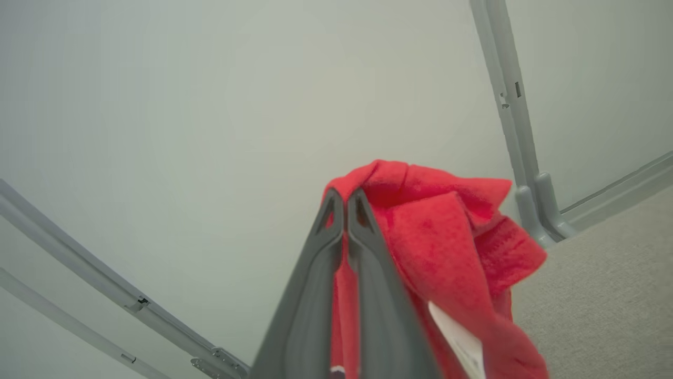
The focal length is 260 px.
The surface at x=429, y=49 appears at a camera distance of 17.3 in.
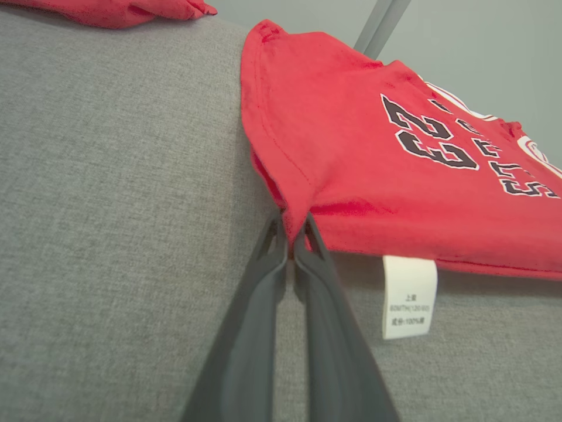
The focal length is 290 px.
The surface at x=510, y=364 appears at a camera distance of 5.8 in.
